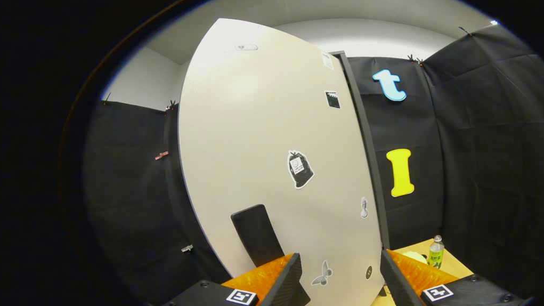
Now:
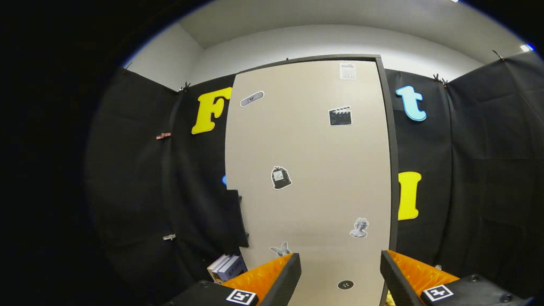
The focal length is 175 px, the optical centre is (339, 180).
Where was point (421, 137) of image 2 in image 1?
[404, 116]
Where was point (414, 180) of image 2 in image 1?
[404, 157]
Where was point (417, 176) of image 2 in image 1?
[407, 152]
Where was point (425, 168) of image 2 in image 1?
[414, 144]
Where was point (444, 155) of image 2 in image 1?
[430, 130]
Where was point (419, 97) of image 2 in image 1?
[396, 78]
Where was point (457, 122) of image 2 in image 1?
[438, 97]
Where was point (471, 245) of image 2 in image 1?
[471, 212]
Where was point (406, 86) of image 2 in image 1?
[382, 70]
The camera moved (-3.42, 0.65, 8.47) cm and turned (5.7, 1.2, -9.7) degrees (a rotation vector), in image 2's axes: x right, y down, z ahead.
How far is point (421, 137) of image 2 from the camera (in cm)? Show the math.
Match in image 1: (404, 116)
Lens distortion: too large to triangulate
Estimated depth: about 90.2 cm
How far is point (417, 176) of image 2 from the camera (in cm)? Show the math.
Match in image 1: (407, 152)
Lens distortion: too large to triangulate
Estimated depth: about 91.0 cm
